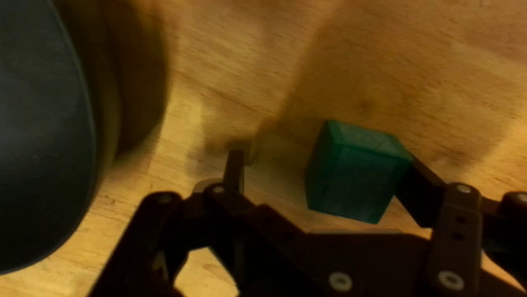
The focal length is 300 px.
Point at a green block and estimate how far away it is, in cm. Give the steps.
Position in the image: (361, 161)
Edge pixels: (309, 161), (398, 183)
Size in pixels = √((398 - 309)² + (183 - 161)²) = 92 px
True size ≈ 4.2 cm
Distance from the camera = focal length · true size / size in pixels = 300 · 4.2 / 92 = 13.7 cm
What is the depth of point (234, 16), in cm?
13.3
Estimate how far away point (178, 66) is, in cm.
14.4
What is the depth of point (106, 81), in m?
0.12
